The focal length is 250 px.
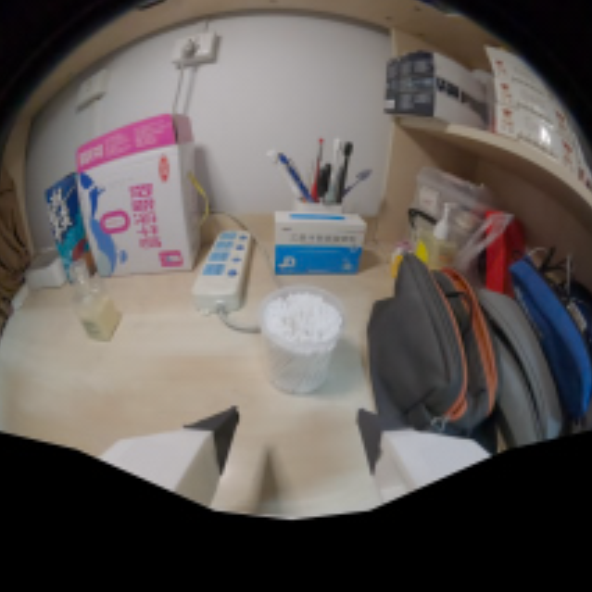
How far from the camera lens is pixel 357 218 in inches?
15.25

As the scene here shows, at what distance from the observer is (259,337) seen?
0.30 m

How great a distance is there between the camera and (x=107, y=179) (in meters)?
0.27

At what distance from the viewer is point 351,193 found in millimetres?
527

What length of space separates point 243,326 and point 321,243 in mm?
179

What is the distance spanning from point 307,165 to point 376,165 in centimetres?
16.4

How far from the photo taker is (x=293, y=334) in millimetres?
203

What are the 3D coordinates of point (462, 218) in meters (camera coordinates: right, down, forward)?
(0.277, -0.131, 0.317)

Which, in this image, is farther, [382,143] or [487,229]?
[382,143]

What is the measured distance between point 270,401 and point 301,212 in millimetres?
289

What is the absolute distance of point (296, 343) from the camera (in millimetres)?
196

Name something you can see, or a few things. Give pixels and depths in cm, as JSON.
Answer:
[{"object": "cotton swabs", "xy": [301, 337], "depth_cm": 20.2}, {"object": "power strip", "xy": [223, 268], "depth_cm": 35.6}, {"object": "pink box", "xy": [137, 193], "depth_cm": 29.9}, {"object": "table", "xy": [162, 384], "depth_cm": 22.7}, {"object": "grey pouch", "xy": [423, 354], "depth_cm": 17.6}, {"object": "blue-and-white box", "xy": [321, 240], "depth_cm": 37.6}]

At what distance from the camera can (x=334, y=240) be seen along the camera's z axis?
14.92 inches

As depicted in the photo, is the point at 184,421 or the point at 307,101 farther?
the point at 307,101

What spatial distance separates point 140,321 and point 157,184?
8.21 inches

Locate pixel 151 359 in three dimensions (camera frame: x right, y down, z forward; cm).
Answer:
(-17.5, 7.7, 25.0)

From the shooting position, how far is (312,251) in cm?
38.6

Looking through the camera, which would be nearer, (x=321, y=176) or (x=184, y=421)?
(x=184, y=421)
